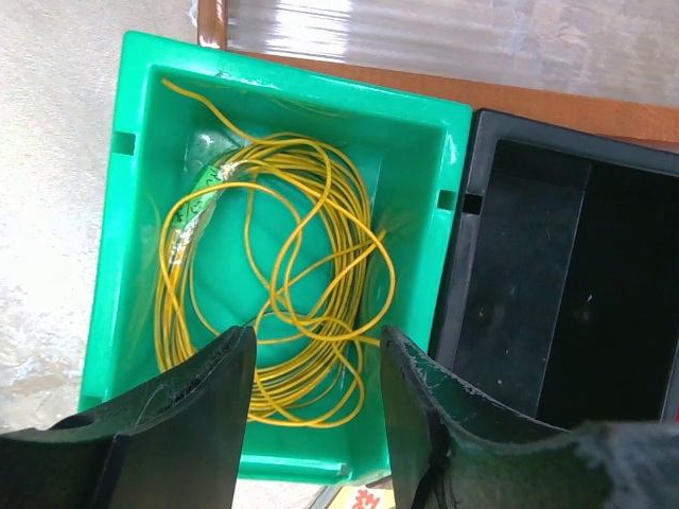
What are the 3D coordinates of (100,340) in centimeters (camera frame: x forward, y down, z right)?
(15.1, 2.9, -8.0)

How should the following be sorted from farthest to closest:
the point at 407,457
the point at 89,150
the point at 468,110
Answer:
the point at 89,150 > the point at 468,110 > the point at 407,457

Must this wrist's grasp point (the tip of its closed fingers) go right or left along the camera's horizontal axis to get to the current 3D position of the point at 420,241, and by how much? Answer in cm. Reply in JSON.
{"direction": "right", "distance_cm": 3.8}

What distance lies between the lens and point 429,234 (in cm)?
16.8

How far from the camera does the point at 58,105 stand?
0.682 feet

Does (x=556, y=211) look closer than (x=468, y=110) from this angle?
No

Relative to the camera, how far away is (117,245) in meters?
0.148

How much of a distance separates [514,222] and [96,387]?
0.216 metres

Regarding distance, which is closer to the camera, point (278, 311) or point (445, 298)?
point (445, 298)

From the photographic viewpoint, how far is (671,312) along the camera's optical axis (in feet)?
0.646

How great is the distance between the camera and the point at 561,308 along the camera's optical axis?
0.265 m

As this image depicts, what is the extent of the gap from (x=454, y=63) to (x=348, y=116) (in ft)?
0.362

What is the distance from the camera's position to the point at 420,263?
16.9 centimetres

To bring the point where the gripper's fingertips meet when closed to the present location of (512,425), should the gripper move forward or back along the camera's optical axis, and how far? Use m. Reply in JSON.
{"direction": "back", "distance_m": 0.078}

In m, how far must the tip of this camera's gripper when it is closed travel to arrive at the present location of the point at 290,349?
0.094

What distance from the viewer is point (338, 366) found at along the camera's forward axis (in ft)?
0.783

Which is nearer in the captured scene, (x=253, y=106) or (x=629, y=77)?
(x=253, y=106)

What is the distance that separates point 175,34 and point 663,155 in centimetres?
22.0

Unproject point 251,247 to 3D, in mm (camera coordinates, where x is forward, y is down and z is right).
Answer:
(230, -3, -44)

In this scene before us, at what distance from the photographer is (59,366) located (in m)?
0.223

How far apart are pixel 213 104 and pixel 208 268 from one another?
0.279 feet

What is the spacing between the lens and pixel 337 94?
0.156m

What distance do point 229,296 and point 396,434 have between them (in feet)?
0.467

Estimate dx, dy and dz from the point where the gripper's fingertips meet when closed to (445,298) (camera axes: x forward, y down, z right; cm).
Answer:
(2.4, -1.0, 4.7)

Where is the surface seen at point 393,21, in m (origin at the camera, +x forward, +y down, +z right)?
(0.235, -0.120, 0.028)

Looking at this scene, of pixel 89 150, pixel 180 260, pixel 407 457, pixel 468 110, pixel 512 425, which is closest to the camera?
pixel 512 425

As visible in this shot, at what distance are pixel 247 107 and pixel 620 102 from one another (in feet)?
0.673
